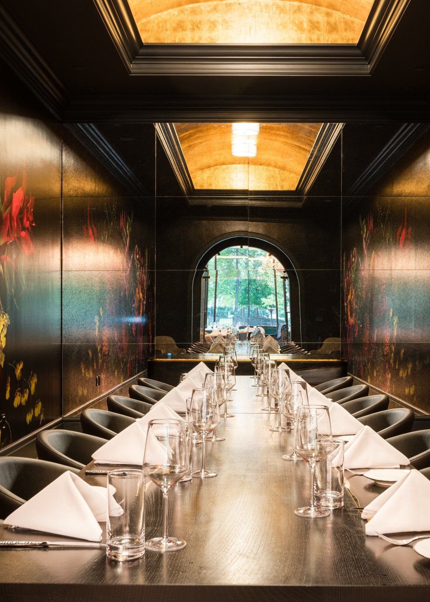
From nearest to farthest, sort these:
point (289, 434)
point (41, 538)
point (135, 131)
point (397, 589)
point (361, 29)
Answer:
point (397, 589)
point (41, 538)
point (289, 434)
point (361, 29)
point (135, 131)

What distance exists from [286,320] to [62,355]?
7.66 ft

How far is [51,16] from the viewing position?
191 inches

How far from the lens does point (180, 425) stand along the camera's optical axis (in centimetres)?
189

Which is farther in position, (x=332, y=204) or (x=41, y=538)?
(x=332, y=204)

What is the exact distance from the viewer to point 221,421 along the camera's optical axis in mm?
3680

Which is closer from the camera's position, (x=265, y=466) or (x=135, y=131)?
(x=265, y=466)

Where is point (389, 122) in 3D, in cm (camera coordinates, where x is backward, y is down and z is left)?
(-685, -165, -162)

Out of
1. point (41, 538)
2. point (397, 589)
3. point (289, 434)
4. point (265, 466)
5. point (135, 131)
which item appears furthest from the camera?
point (135, 131)

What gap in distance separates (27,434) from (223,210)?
3.11 meters

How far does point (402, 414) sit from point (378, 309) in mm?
3689

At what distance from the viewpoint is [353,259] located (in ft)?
24.8

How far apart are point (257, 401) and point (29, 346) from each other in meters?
2.09

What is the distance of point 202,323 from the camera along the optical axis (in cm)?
761

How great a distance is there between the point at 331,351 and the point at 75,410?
264 centimetres

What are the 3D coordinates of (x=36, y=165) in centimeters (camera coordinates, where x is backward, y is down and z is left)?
(-596, -108, 141)

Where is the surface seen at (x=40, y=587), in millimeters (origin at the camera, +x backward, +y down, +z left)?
(-1405, 536, 327)

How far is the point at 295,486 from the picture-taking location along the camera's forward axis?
2.23m

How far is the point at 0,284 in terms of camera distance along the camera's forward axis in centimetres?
509

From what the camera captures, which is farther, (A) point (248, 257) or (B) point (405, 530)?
(A) point (248, 257)

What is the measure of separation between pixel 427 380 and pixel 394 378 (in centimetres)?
53

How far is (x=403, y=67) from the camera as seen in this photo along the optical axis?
5.75m

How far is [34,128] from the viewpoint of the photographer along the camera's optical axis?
5.95 meters
